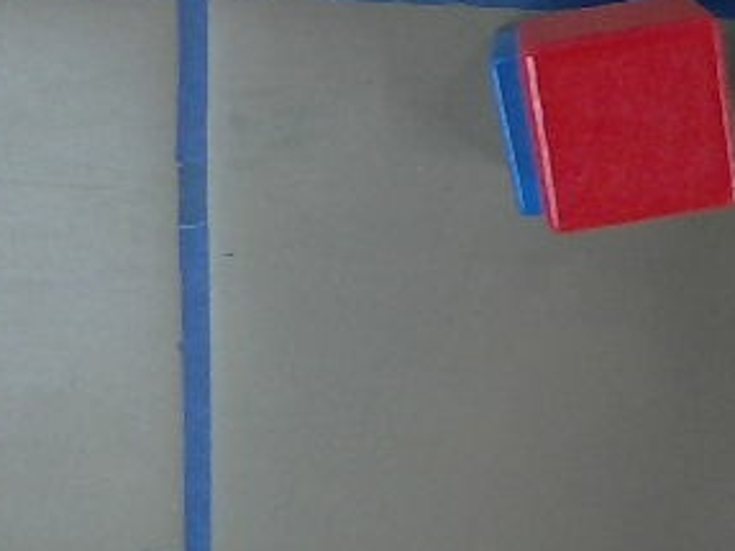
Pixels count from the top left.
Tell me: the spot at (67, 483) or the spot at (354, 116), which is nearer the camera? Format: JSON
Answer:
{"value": "spot at (354, 116)"}
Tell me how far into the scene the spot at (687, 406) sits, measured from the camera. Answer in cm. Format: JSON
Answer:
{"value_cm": 42.1}
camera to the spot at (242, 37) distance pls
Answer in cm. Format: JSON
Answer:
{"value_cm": 39.0}
